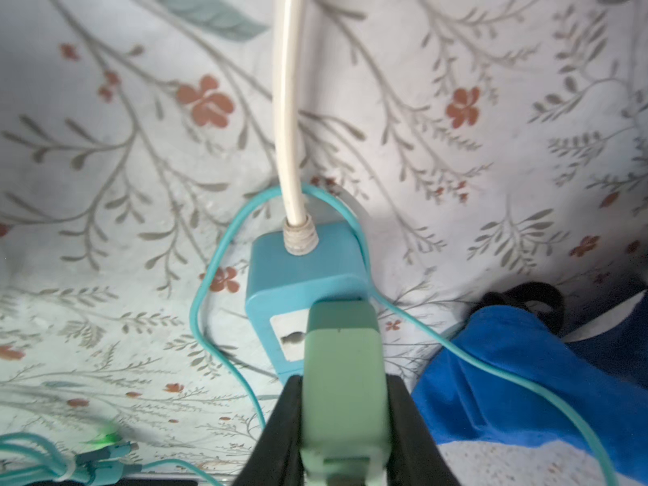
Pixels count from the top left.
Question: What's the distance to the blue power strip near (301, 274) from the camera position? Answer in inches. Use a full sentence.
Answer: The z-distance from the camera to the blue power strip near (301, 274) is 4.0 inches.

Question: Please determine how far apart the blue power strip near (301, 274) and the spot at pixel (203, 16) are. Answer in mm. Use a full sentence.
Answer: A string stretched from the blue power strip near (301, 274) to the spot at pixel (203, 16) would measure 79 millimeters.

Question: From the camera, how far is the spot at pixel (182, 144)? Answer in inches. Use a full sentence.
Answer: In camera coordinates, the spot at pixel (182, 144) has a depth of 3.9 inches.

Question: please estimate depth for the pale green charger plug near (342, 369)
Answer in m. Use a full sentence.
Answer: The distance between the lens and the pale green charger plug near (342, 369) is 0.081 meters.

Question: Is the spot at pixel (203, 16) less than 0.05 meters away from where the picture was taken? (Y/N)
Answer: N

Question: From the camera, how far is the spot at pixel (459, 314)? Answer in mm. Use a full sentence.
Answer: The distance from the camera to the spot at pixel (459, 314) is 180 millimeters.

